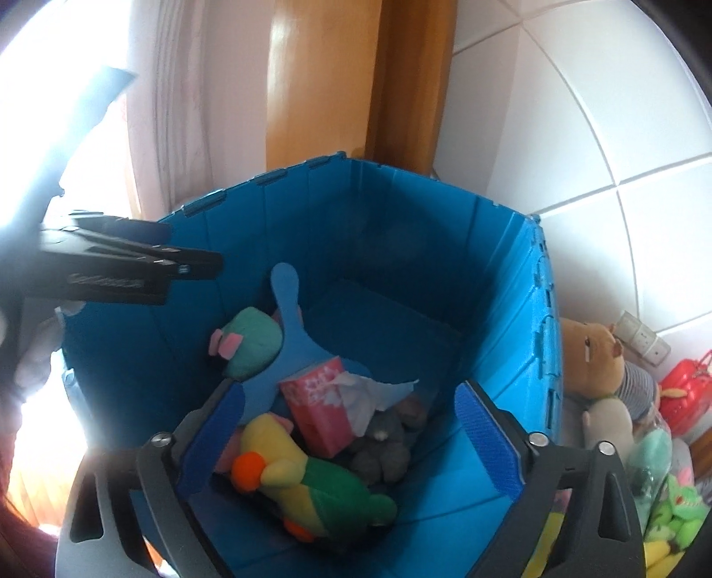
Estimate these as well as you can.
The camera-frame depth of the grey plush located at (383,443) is 34 cm.
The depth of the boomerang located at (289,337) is 40 cm.
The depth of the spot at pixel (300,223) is 46 cm.
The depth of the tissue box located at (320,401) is 32 cm.
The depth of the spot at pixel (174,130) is 78 cm.
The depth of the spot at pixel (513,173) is 48 cm.
